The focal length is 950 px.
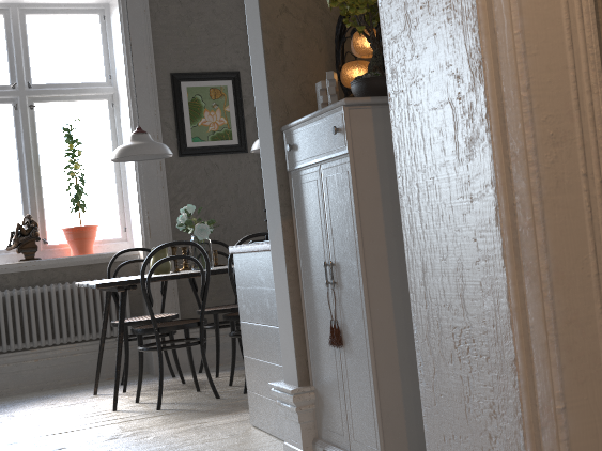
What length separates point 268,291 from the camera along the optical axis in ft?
13.4

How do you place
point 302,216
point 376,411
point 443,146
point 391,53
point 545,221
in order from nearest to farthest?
point 545,221
point 443,146
point 391,53
point 376,411
point 302,216

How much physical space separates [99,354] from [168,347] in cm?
97

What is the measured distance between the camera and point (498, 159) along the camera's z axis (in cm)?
150

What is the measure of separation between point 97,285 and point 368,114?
2.79 m

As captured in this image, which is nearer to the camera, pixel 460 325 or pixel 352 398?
pixel 460 325

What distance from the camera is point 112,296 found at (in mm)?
6543

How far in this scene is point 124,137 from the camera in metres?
7.15

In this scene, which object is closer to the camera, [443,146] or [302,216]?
[443,146]

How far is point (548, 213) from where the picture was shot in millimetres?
1503

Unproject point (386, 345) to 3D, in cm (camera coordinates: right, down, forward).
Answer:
(28, 39, 308)

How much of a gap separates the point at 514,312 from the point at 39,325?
575 centimetres

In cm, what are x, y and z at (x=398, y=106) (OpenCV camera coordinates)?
(19, -23, 181)

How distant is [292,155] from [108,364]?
12.6ft

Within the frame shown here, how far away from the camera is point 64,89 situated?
711 cm

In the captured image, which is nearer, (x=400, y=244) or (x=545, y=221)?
(x=545, y=221)

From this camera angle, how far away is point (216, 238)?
7.06 metres

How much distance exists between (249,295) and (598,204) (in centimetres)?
293

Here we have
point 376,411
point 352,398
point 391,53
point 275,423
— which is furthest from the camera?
point 275,423

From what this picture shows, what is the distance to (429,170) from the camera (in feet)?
5.63

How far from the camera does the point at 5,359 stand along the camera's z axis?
22.0ft

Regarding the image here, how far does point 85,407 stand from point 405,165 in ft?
14.3

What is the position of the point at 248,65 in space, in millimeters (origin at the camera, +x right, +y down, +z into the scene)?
(-391, -1209, 7201)
